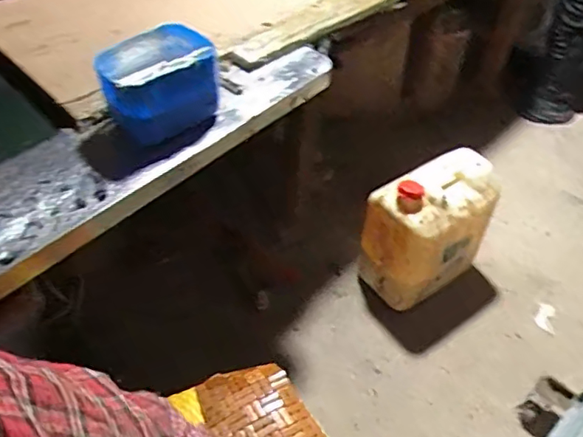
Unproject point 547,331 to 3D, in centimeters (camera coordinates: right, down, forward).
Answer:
(74.0, 32.5, 156.9)

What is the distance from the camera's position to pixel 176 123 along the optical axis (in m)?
0.975

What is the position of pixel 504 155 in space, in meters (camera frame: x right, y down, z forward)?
(0.820, -0.243, 2.095)

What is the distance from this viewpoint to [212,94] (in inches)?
38.38

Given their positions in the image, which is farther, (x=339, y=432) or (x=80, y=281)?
(x=339, y=432)

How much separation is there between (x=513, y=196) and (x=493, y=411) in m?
0.827

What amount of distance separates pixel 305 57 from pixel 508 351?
0.979m

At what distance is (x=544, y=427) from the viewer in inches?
50.47

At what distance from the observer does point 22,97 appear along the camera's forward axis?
103.3cm

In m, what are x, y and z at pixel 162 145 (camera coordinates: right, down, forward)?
(-0.225, -0.128, 0.949)

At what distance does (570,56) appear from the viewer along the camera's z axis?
82.18 inches

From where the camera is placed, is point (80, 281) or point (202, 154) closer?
point (202, 154)

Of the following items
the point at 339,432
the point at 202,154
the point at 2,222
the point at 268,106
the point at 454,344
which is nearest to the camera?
the point at 2,222

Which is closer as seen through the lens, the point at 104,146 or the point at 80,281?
the point at 104,146

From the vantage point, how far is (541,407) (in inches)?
50.97

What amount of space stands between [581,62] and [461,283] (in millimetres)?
1070

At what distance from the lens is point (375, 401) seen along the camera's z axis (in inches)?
55.38

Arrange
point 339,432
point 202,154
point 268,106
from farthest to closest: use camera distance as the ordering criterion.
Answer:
point 339,432 → point 268,106 → point 202,154

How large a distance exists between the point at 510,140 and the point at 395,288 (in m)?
0.997

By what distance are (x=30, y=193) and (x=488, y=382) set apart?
1186mm

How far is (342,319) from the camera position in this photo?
5.179 ft

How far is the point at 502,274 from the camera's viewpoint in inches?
66.35

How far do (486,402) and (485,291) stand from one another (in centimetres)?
37.2
